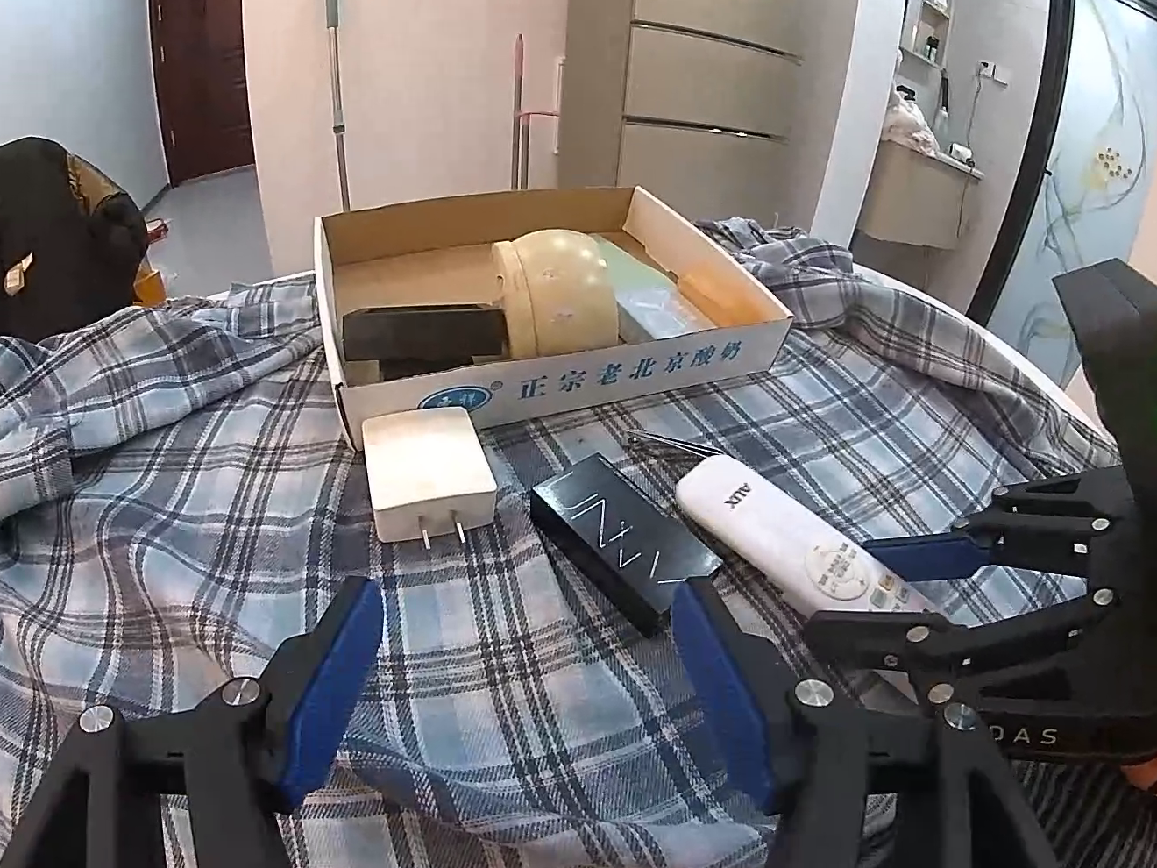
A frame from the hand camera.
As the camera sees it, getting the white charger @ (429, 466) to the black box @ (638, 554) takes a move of 73 mm to the right, 29 mm down and 19 mm back.
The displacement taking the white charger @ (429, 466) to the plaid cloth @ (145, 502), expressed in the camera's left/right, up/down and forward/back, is 130 mm to the left, 17 mm down and 4 mm back.
